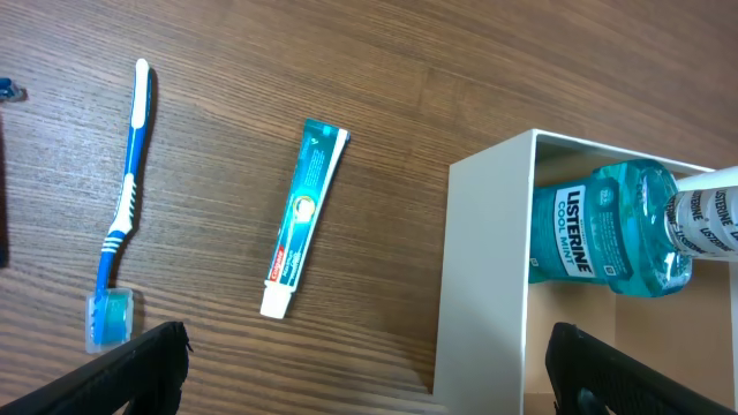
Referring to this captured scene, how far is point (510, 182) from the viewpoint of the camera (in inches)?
8.98

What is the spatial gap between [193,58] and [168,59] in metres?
0.016

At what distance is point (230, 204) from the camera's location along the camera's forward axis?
261 millimetres

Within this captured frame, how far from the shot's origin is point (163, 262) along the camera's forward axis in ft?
0.803

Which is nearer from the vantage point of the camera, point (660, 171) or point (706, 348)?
point (660, 171)

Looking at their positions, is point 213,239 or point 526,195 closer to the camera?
point 526,195

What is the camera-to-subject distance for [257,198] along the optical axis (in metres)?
0.266

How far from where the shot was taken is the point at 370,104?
300mm

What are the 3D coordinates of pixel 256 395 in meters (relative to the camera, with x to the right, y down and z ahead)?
(-0.077, 0.127, 0.252)

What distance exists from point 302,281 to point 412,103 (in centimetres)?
16.8

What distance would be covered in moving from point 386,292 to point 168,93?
8.30 inches

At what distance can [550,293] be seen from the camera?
32.6 cm

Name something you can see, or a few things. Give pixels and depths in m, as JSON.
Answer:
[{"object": "counter", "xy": [345, 69], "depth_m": 0.297}]

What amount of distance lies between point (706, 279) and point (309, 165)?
0.307 metres

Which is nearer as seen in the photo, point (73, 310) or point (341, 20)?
point (73, 310)

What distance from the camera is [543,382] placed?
31.8cm

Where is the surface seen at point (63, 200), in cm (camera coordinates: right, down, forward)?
(-19.2, -0.5, 23.3)

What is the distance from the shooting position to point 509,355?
0.207m
